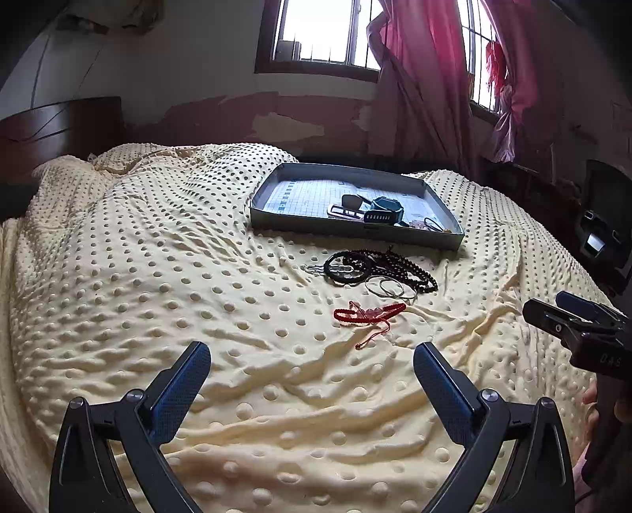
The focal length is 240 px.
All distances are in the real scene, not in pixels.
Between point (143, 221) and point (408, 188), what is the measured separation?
21.15 inches

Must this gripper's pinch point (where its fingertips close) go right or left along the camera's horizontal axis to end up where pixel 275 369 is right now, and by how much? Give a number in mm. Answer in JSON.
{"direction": "left", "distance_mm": 24}

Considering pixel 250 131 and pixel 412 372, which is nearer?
pixel 412 372

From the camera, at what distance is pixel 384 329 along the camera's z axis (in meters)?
0.201

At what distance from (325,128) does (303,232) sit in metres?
1.025

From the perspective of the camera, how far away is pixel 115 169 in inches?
20.93

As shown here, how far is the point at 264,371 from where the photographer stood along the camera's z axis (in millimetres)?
152

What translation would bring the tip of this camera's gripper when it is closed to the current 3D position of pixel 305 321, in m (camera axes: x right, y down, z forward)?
(-0.006, 0.004, 0.073)

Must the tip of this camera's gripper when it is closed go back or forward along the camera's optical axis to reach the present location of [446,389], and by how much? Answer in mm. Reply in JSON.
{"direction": "back", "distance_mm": 55}

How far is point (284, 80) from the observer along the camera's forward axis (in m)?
0.947

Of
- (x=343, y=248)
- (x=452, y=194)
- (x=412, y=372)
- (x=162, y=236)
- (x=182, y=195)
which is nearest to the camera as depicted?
(x=412, y=372)

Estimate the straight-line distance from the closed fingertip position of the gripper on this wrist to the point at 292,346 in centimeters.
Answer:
5.0

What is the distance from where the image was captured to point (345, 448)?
0.363ft

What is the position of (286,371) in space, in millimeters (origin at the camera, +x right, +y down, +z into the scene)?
(-18, 66, 156)

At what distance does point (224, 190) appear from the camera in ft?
1.295

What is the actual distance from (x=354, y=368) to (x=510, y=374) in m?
0.147

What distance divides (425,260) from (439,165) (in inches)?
44.34

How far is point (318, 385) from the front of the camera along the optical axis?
0.150m

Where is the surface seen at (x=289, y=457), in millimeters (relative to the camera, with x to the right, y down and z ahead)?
(-12, 97, 102)

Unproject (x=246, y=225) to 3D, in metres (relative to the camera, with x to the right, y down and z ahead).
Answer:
(-0.099, -0.074, 0.349)

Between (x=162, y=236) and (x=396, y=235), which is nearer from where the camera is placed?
(x=162, y=236)

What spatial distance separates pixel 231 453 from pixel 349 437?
6.8cm

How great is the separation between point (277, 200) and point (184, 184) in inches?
9.03

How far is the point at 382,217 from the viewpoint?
0.328 meters

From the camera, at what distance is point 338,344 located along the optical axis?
0.592 feet

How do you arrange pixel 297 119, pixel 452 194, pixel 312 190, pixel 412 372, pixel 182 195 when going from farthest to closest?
pixel 297 119
pixel 452 194
pixel 312 190
pixel 182 195
pixel 412 372

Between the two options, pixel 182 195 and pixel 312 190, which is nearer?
pixel 182 195
